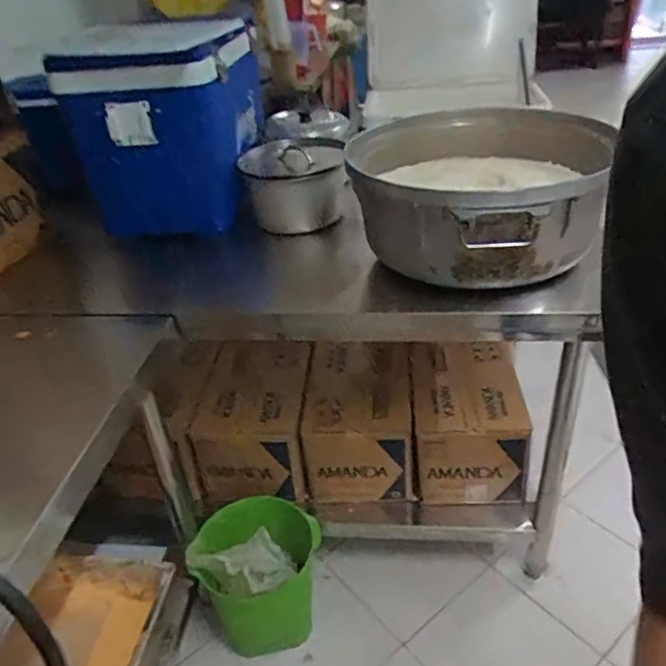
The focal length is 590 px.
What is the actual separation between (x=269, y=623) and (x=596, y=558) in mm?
797

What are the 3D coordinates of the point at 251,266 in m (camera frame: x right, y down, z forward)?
(-0.177, -0.144, 1.284)

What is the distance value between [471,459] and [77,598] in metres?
0.879

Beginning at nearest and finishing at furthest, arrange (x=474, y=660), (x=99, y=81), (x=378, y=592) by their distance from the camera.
1. (x=99, y=81)
2. (x=474, y=660)
3. (x=378, y=592)

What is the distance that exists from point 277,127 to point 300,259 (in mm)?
496

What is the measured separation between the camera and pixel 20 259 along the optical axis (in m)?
1.289

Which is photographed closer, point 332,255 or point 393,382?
point 332,255

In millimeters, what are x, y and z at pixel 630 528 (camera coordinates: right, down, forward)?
(741, 489, 1478)

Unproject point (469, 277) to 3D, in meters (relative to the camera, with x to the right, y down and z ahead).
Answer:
(0.222, -0.090, 0.968)

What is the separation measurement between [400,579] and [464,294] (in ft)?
2.729

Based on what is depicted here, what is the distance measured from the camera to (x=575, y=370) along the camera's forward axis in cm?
109.0

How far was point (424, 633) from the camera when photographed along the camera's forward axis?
53.69 inches

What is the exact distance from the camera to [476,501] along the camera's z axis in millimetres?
1398

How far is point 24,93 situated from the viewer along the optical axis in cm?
133.2

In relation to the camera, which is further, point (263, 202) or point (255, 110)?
point (255, 110)

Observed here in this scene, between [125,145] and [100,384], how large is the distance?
58.9cm

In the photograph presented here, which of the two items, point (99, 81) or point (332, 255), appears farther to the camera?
point (332, 255)

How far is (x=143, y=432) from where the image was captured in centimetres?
148.8

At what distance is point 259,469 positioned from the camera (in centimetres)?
139.9

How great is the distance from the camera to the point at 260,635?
1349 millimetres

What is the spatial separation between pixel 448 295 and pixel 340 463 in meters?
0.570

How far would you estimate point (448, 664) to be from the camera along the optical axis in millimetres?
1306

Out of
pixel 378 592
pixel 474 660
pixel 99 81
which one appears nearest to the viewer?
pixel 99 81
